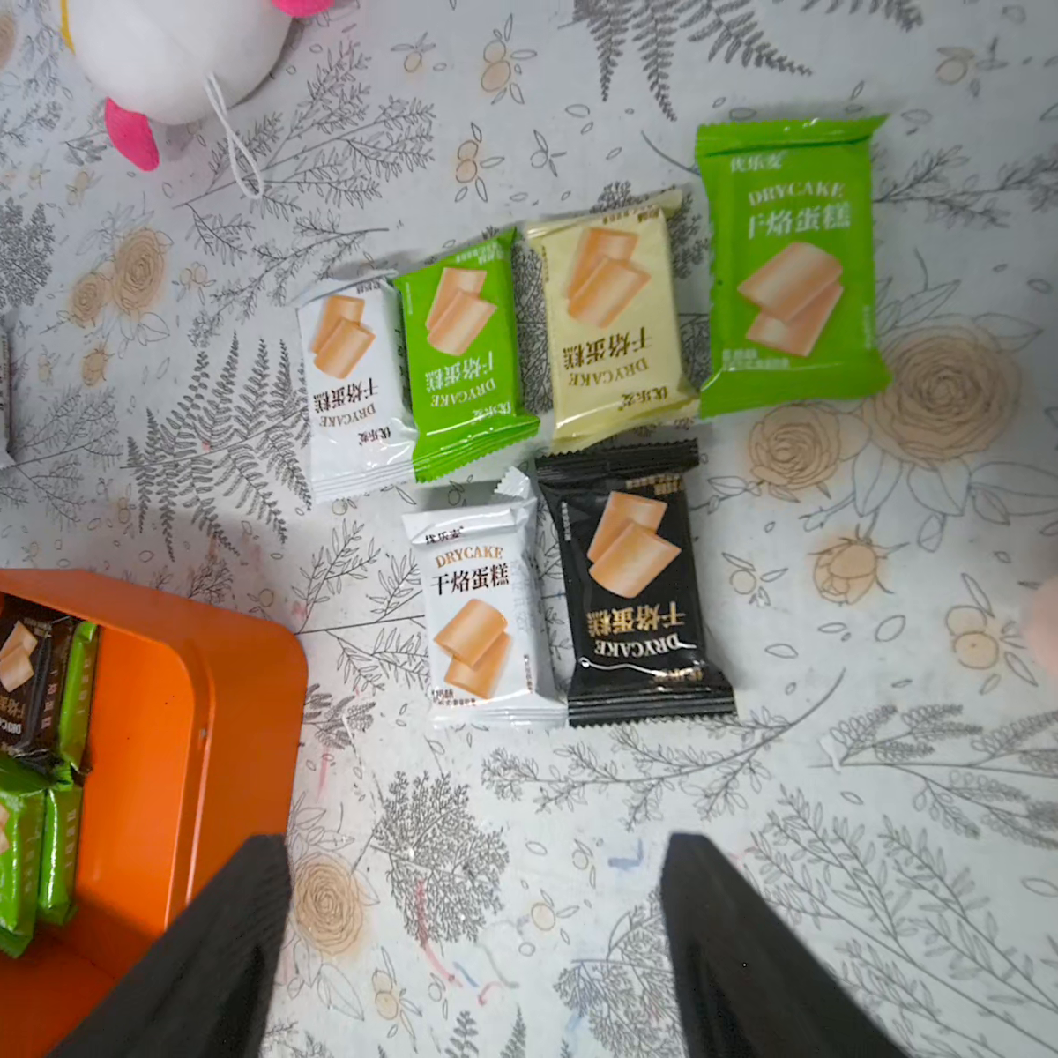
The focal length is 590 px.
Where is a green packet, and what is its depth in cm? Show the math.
Pixel: (786, 174)
Opposite edges: (790, 121), (795, 399)
Span in the image = sqrt((795 - 790)**2 + (399 - 121)**2) = 278 px
Physical span ~ 8.1 cm
Depth = focal length * physical span / span in the image = 590 * 8.1 / 278 = 17.2 cm
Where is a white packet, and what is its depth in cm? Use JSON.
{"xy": [351, 321], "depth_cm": 24.4}
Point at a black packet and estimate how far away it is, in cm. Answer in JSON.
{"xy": [644, 674], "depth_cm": 19.3}
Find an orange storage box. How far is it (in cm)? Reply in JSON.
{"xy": [197, 670], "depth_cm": 21.6}
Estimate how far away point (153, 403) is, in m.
0.31
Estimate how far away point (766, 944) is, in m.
0.07
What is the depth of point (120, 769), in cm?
30.6
